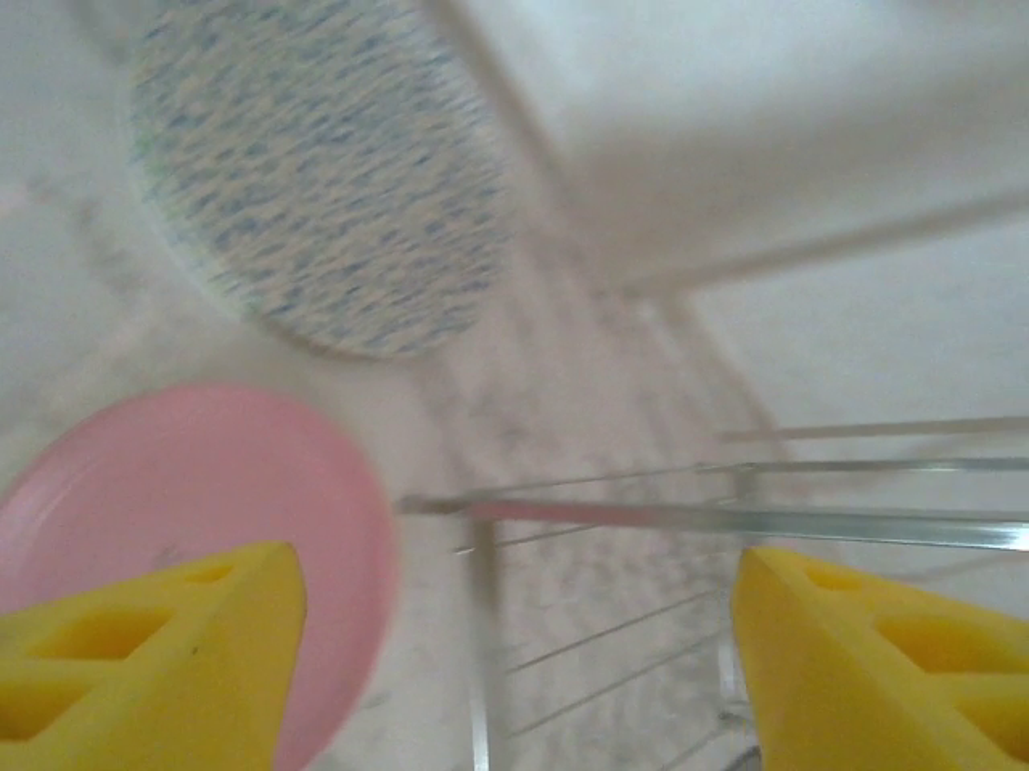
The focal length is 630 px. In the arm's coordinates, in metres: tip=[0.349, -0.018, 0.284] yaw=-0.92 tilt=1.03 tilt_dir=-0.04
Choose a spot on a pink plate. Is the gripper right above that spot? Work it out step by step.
Pink plate: at (176, 482)
Going straight down, the gripper lands at: (85, 528)
Offset right in the picture: about 0.036 m
Offset up in the picture: about 0.022 m
Picture right, in the arm's axes = (cos(yaw), sin(yaw)) = (cos(-0.92), sin(-0.92)) = (0.606, -0.796)
Picture up, in the arm's axes = (-sin(yaw), cos(yaw)) = (0.796, 0.606)
Move = offset right * picture right + offset up * picture up = 0.036 * (0.606, -0.796) + 0.022 * (0.796, 0.606) = (0.039, -0.015) m
Target = tip + move = (0.349, -0.018) + (0.039, -0.015) = (0.388, -0.033) m
Distance to move = sqrt(0.039^2 + (-0.015)^2) = 0.042 m
Lined up (within 0.02 m)? 0.042 >= 0.02, so no
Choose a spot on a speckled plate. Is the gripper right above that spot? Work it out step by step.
Speckled plate: at (320, 177)
Going straight down, the gripper lands at: (85, 528)
Offset right in the picture: about 0.094 m
Offset up in the picture: about 0.208 m
Picture right, in the arm's axes = (cos(yaw), sin(yaw)) = (cos(-0.92), sin(-0.92)) = (0.606, -0.796)
Picture up, in the arm's axes = (-sin(yaw), cos(yaw)) = (0.796, 0.606)
Move = offset right * picture right + offset up * picture up = 0.094 * (0.606, -0.796) + 0.208 * (0.796, 0.606) = (0.223, 0.051) m
Target = tip + move = (0.349, -0.018) + (0.223, 0.051) = (0.572, 0.033) m
Distance to move = sqrt(0.223^2 + 0.051^2) = 0.229 m
Lined up (within 0.02 m)? 0.229 >= 0.02, so no
